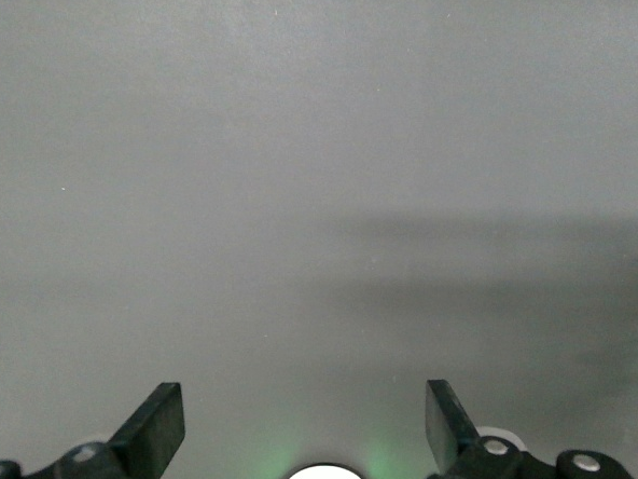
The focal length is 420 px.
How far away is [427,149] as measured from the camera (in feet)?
1.630

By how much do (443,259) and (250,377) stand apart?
0.319 m

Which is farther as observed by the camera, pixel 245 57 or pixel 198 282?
pixel 198 282

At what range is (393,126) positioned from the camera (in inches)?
19.34

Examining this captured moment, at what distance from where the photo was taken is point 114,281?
0.565 m

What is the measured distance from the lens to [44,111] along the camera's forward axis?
1.654ft

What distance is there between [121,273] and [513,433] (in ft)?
2.009

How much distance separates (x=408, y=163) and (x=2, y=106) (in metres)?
0.485

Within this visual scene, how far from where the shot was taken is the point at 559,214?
0.512 metres

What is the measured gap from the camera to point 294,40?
1.538 ft

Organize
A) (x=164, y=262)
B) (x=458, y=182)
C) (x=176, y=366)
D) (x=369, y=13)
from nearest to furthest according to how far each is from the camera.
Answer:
(x=369, y=13), (x=458, y=182), (x=164, y=262), (x=176, y=366)

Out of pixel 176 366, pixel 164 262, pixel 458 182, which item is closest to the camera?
pixel 458 182

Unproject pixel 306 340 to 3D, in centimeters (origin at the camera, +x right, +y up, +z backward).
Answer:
(-1.7, -14.1, -58.0)

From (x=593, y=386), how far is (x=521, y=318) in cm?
16.4

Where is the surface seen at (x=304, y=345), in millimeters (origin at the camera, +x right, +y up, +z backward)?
(-20, -149, -582)

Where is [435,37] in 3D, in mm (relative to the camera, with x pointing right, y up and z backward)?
(129, 223, -461)

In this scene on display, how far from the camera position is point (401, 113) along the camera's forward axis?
486 millimetres

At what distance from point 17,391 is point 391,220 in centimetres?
60.3

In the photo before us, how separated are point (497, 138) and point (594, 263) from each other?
0.706ft

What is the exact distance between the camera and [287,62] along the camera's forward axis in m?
0.476

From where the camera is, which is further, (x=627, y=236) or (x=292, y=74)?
(x=627, y=236)

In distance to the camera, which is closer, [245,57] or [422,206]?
[245,57]

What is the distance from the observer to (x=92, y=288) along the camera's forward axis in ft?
1.870
